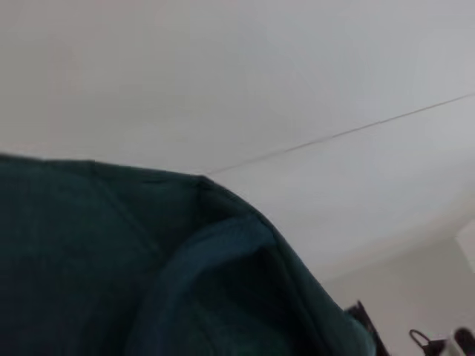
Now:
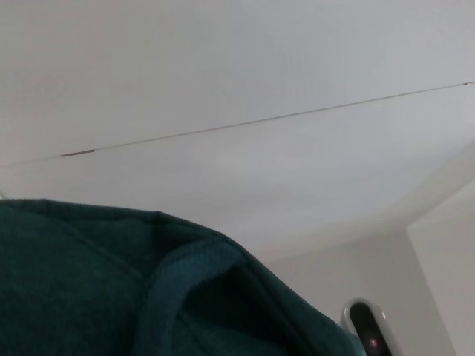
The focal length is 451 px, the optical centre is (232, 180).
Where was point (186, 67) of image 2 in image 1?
[216, 111]
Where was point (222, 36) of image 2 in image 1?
[246, 79]
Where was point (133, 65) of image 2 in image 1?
[166, 117]
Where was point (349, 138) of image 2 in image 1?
[384, 154]
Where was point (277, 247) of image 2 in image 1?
[324, 269]
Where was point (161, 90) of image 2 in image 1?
[194, 135]
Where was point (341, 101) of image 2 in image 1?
[371, 120]
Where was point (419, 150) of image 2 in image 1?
[459, 157]
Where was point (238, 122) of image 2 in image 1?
[271, 153]
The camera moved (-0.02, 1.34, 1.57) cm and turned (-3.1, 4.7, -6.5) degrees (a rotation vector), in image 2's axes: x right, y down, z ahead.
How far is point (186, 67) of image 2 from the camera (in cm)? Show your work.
In image 1: (216, 111)
Lens distortion: small
Without the rotation = (216, 111) rotated by (3.1, -4.7, 6.5) degrees = (188, 82)
Shift in y = 82 − 67 = 15 px
Pixels from centre = 82 − 180 = -98 px
Depth = (focal length × move down − pixels from centre × move ahead) ÷ shift = (451 × 1.34 − (-98) × 1.57) ÷ 15 = (604.34 − (-153.86)) ÷ 15 = 758.2 ÷ 15 = 50.5 cm
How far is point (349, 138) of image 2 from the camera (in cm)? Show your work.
In image 1: (384, 154)
Lens distortion: small
Without the rotation = (384, 154) rotated by (3.1, -4.7, 6.5) degrees = (348, 145)
Shift in y = 145 − 138 = 7 px, too small to triangulate
Depth by eye ≈ 83.1 cm
